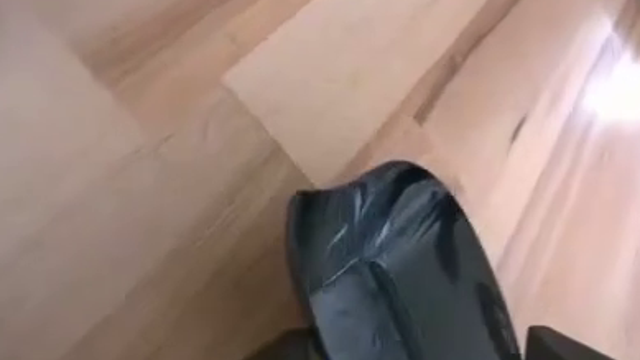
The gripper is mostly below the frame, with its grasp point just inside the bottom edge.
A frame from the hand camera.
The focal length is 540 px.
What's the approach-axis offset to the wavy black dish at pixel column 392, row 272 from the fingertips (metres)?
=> The wavy black dish at pixel column 392, row 272 is 0.017 metres ahead.
